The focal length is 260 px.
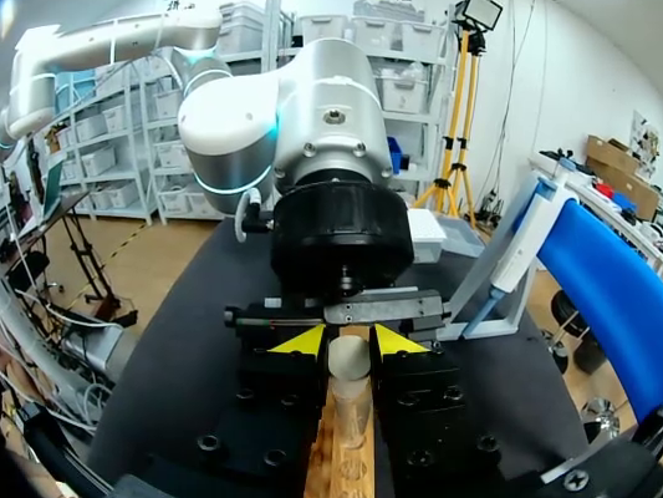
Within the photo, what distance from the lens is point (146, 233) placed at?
2020 millimetres

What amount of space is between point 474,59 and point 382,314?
1.988 metres

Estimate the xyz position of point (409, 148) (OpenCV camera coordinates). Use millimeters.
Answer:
(674, -868, 2092)

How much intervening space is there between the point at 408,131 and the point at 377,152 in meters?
2.149

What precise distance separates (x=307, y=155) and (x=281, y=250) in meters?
0.091

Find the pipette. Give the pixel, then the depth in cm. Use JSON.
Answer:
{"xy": [505, 273], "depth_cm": 21.5}

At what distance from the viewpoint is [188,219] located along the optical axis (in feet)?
7.322

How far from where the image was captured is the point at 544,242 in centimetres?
19.6

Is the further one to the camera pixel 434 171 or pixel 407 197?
pixel 407 197

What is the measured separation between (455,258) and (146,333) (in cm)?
63.8

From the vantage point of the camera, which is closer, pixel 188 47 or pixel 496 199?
pixel 188 47

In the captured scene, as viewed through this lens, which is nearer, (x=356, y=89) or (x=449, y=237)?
(x=356, y=89)

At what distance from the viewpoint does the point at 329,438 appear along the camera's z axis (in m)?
0.232

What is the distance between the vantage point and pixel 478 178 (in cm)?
217.4

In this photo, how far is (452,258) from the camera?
54.0cm

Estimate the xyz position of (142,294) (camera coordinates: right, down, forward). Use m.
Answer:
(-1.279, 0.325, 1.417)

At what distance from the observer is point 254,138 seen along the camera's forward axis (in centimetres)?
22.2

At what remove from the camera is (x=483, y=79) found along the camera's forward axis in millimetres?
1645
